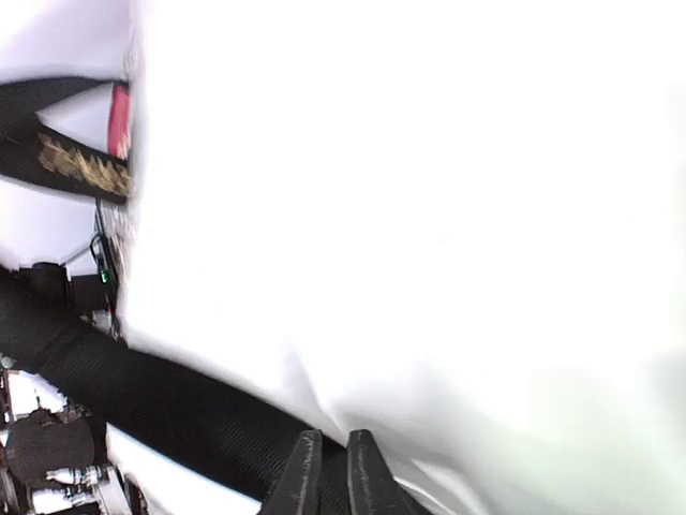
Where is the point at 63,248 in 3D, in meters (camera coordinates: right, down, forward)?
(-0.541, -0.020, 0.601)

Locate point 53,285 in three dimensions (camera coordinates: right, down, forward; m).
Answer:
(-0.372, 0.037, 0.389)

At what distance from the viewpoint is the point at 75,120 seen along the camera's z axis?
1.527 feet

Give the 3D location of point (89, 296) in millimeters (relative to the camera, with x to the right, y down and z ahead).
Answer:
(-340, 53, 433)

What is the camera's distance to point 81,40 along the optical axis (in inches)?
15.42

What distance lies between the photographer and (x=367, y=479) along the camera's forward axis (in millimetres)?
68

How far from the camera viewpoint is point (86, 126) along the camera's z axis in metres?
0.483

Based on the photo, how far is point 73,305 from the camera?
0.413m

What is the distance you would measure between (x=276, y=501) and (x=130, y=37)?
613mm

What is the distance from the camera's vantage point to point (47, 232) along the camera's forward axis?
1.815 feet

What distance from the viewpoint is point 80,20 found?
37.2 centimetres

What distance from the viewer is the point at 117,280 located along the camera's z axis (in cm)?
47.4

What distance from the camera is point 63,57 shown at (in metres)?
0.391
